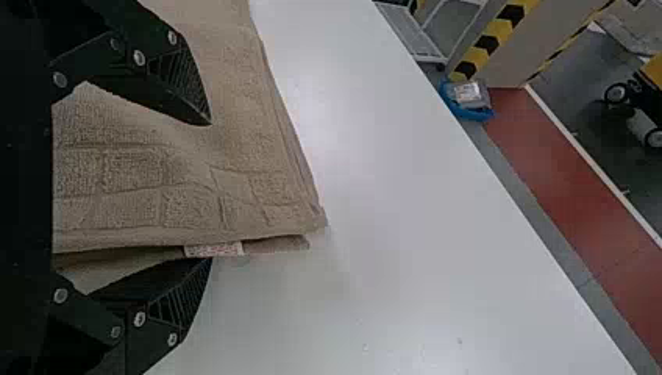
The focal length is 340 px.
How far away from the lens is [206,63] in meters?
0.286

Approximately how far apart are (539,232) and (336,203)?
177.3 cm

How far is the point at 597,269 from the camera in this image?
5.643 feet

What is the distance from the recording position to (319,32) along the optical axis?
0.399m

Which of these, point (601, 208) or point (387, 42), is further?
point (601, 208)

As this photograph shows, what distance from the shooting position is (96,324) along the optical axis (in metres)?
0.109

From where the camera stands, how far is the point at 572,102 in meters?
2.908

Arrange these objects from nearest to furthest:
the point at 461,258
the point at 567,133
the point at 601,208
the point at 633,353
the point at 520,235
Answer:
1. the point at 461,258
2. the point at 520,235
3. the point at 633,353
4. the point at 601,208
5. the point at 567,133

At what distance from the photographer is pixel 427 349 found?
0.232m

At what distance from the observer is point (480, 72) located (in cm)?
216.3

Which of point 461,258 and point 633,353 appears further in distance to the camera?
point 633,353

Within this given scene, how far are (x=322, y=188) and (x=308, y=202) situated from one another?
27mm

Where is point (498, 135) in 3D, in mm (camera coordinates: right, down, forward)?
(1004, -314, 2083)

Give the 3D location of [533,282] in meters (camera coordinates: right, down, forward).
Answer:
(0.180, 0.088, 0.308)

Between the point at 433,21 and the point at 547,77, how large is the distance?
149.7 cm

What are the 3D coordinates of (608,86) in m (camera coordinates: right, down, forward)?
(2.847, -1.039, 3.513)

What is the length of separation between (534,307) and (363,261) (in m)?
0.166

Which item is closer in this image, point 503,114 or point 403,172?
point 403,172

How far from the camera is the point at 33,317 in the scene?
10.2 cm

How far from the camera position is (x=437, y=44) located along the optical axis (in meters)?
2.218

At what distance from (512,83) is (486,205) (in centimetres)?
254.7

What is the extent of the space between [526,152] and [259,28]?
216.7 cm

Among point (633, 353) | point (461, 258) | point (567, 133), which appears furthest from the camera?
point (567, 133)
